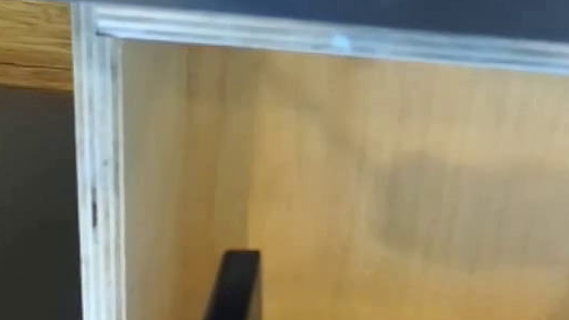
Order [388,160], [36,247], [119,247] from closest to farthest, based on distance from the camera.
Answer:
[119,247] < [388,160] < [36,247]

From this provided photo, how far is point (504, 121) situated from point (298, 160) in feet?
0.253

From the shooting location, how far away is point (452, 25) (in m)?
0.170

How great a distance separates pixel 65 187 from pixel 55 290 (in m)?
0.221

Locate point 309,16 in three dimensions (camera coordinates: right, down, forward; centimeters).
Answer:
(0.5, -3.0, 17.2)

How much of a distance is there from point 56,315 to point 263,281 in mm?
267

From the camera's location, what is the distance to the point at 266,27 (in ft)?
0.636

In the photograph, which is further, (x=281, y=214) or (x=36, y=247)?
(x=36, y=247)

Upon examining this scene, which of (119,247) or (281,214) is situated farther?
(281,214)

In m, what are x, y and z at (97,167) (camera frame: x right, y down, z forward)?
(-0.049, 0.002, 0.213)

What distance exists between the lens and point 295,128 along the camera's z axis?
11.66 inches

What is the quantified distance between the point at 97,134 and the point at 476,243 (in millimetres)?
159

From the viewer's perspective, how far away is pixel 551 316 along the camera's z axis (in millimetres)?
310

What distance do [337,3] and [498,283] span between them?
17.6cm

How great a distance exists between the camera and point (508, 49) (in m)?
0.187

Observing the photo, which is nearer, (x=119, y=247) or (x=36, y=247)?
(x=119, y=247)

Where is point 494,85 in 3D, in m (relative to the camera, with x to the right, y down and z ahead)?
(0.075, -0.027, 0.284)

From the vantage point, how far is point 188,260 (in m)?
0.318

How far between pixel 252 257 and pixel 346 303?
0.174 meters

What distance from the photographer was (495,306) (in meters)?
0.311

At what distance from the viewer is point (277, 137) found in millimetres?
298

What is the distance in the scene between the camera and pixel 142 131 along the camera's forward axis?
0.759 ft

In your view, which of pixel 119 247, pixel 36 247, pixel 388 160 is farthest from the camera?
pixel 36 247
